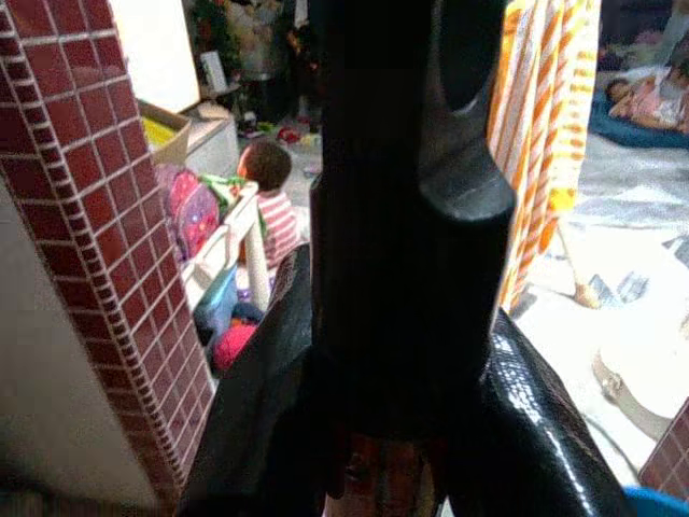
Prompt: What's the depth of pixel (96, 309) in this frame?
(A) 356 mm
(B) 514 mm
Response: (B) 514 mm

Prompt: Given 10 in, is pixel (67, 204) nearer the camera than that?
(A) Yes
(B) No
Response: (B) No

